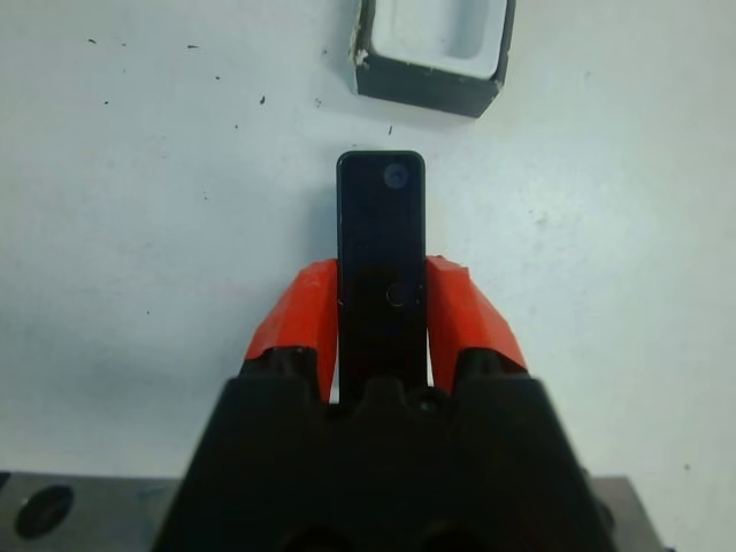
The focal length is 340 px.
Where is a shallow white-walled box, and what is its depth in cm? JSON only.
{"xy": [435, 54], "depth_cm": 10.8}
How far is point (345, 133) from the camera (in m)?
0.127
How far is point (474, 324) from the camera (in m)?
0.083
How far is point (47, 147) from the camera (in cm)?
11.7
